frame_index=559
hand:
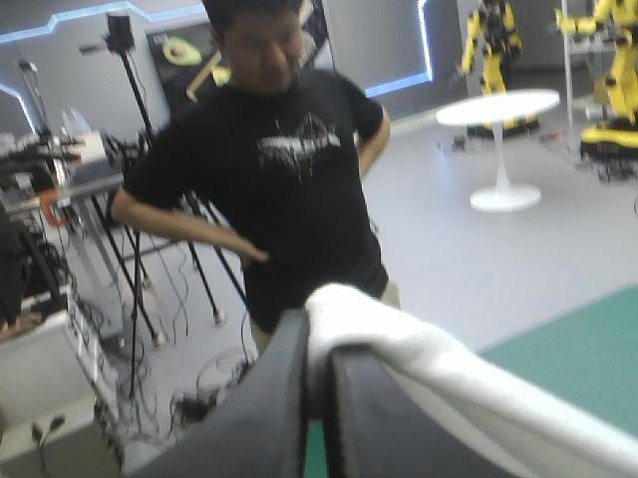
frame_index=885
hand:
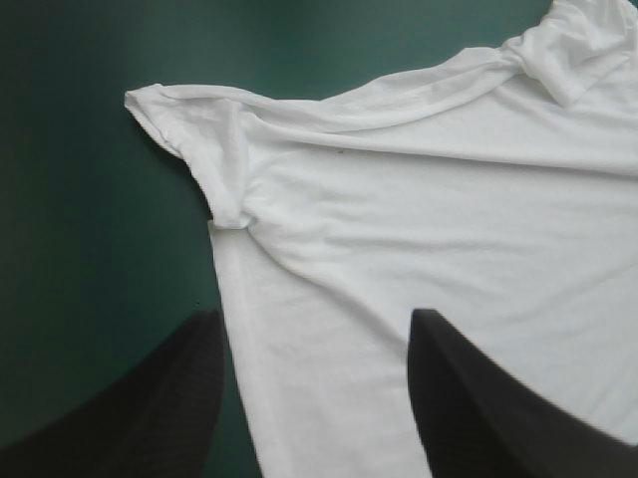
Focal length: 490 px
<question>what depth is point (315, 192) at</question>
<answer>0.42 metres</answer>
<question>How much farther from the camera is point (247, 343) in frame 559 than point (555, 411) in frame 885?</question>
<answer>2.52 metres</answer>
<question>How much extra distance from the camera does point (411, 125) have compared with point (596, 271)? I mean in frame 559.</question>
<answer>2.46 metres</answer>
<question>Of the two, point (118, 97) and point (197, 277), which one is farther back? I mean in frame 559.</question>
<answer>point (118, 97)</answer>
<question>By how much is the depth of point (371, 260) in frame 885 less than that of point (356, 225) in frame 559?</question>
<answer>0.69 metres</answer>
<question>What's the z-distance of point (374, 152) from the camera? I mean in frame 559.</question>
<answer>1.16 metres</answer>
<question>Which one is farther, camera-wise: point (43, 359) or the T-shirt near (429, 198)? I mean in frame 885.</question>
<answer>the T-shirt near (429, 198)</answer>
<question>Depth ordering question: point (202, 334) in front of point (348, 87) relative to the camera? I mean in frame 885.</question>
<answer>yes</answer>
